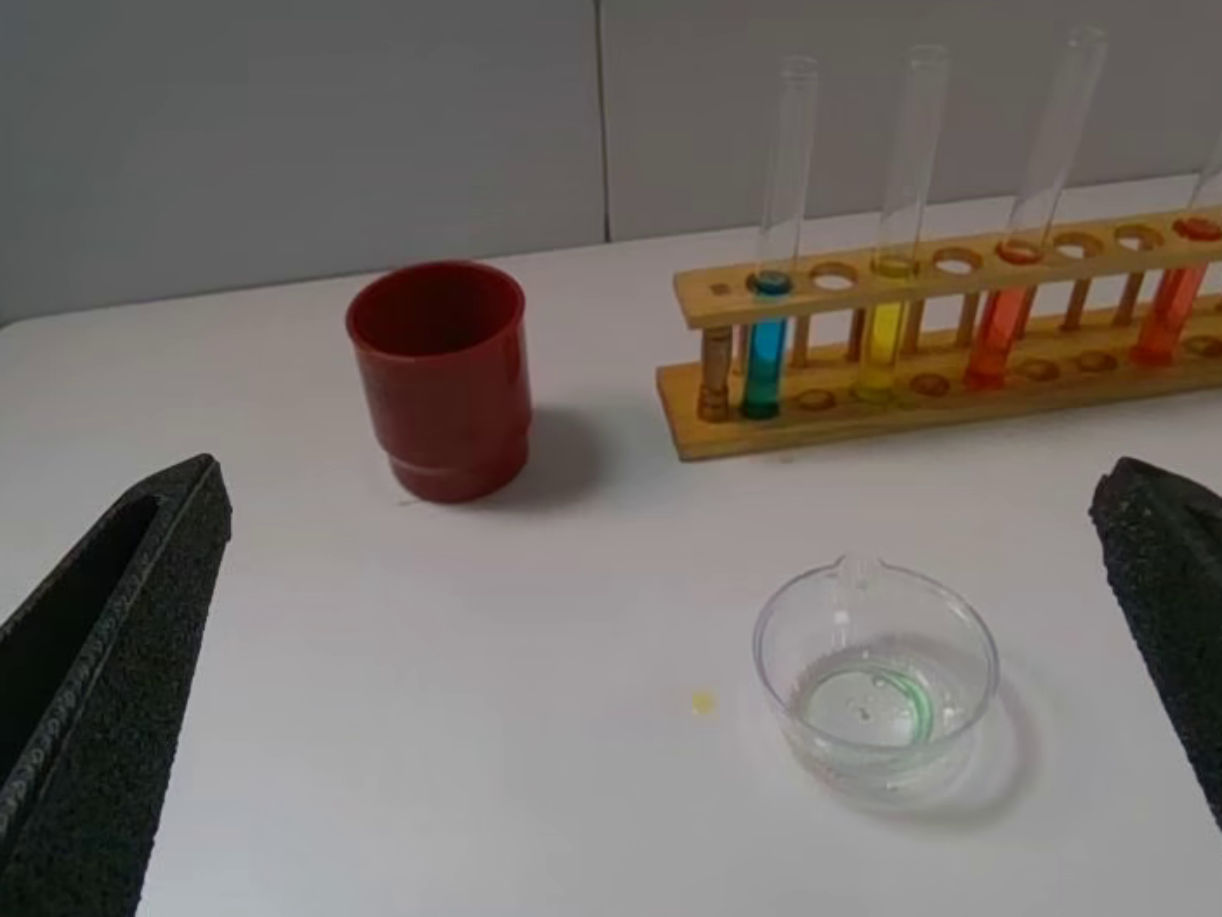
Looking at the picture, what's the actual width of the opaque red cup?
The opaque red cup is approximately 7.2 cm in width.

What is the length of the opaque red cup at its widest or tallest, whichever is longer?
Judging from the image, the opaque red cup is about 11.4 cm long.

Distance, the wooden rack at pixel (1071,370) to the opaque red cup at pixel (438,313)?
The wooden rack at pixel (1071,370) and the opaque red cup at pixel (438,313) sit about 32.2 cm from each other.

